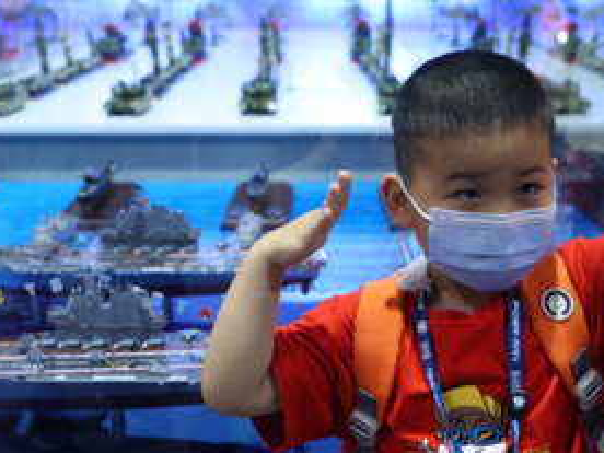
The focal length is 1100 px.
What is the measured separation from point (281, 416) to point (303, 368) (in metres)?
0.08

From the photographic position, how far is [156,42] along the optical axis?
316cm

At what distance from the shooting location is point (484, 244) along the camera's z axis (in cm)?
123

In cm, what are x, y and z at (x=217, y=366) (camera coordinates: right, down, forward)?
(-9, 16, 126)

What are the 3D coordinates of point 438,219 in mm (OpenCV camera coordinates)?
(155, -7, 1236)

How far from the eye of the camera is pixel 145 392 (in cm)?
236

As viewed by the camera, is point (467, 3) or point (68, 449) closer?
point (68, 449)

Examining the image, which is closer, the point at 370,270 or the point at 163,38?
the point at 370,270

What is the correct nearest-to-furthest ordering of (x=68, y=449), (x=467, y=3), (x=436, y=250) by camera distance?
(x=436, y=250) → (x=68, y=449) → (x=467, y=3)

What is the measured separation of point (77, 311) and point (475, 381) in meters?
1.38

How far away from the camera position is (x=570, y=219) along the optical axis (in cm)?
310

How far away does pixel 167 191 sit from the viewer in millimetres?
2908

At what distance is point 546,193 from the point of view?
1264 millimetres

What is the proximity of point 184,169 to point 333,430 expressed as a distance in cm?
163

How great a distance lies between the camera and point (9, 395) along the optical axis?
2.43 m

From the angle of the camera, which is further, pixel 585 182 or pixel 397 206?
pixel 585 182

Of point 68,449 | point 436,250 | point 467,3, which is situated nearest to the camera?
point 436,250

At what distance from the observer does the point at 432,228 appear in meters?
1.25

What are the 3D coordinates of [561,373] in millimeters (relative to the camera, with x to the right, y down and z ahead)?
(318, 181, 1324)

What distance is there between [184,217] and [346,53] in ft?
2.22

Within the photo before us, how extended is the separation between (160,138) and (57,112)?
426 mm

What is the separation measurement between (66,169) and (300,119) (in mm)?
696

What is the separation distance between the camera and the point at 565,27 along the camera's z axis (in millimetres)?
3107
